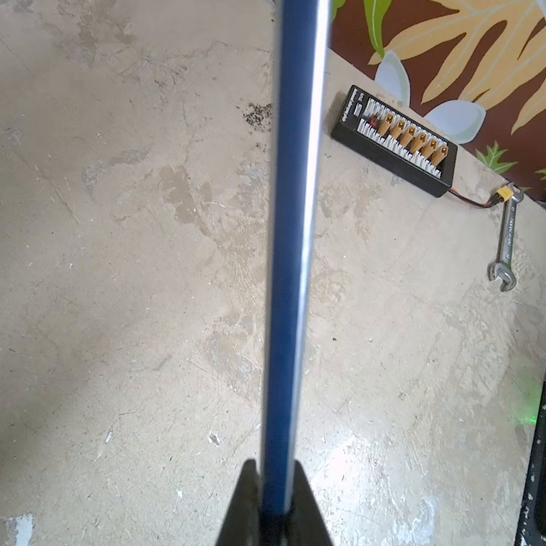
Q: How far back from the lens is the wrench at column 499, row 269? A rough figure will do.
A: Approximately 37 centimeters.
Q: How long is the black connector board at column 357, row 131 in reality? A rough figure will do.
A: Approximately 14 centimeters.
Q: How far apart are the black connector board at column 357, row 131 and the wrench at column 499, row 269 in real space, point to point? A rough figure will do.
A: Approximately 21 centimeters.
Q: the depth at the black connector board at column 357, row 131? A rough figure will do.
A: Approximately 36 centimeters.
